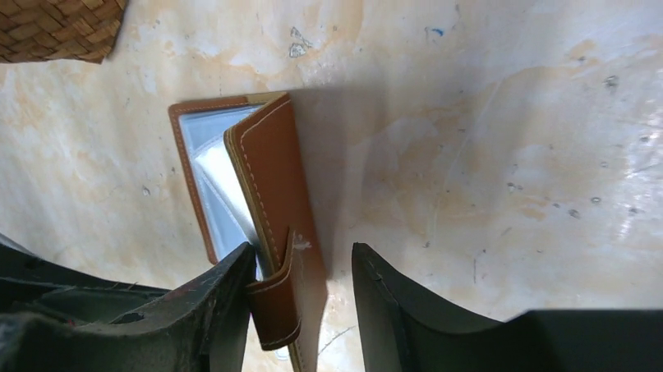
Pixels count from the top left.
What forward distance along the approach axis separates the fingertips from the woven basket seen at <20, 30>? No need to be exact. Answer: 9 cm
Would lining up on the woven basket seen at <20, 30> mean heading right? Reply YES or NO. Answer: NO
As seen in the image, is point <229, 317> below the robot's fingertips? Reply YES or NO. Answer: YES
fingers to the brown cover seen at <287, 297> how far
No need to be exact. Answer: 3 cm
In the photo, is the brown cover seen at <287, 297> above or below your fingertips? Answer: below
